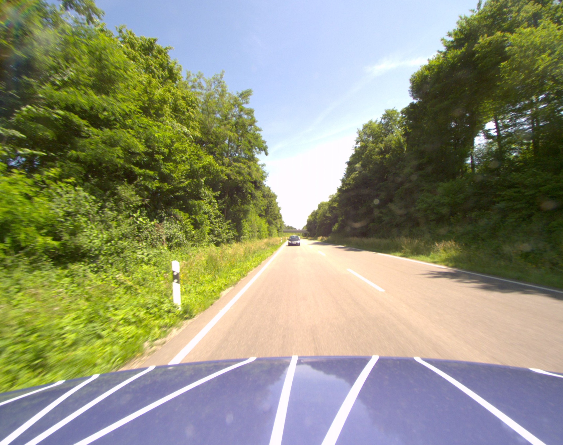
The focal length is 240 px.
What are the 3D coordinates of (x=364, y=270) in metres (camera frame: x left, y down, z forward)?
(-3.62, 2.10, 10.02)

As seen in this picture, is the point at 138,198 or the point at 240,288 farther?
the point at 138,198

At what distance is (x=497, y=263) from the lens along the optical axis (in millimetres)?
10241

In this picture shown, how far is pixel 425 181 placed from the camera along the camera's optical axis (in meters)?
22.1

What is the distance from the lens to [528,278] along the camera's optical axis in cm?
713

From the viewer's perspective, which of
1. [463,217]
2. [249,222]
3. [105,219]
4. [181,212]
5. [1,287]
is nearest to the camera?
[1,287]

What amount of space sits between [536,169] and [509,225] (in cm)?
340

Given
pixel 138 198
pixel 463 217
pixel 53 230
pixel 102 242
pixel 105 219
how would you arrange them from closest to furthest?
pixel 53 230, pixel 102 242, pixel 105 219, pixel 138 198, pixel 463 217

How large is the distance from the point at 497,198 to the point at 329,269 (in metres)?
11.8

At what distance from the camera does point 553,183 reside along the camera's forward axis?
10428 millimetres

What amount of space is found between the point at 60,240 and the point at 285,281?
6691 mm

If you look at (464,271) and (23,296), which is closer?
(23,296)

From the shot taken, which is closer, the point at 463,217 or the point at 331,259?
the point at 331,259

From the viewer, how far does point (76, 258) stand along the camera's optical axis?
279 inches

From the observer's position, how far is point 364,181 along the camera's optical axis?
120 ft

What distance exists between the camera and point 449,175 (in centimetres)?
2295

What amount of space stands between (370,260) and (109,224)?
12.2 meters

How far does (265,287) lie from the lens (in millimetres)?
7734

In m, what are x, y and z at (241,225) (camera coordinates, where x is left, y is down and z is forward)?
(5.01, 0.46, 30.82)

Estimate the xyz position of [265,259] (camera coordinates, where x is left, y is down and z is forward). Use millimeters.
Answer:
(1065, 2631, 16923)

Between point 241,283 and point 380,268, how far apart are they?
20.4 feet

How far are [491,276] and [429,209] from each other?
1381 centimetres

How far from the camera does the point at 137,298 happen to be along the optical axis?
6.46m
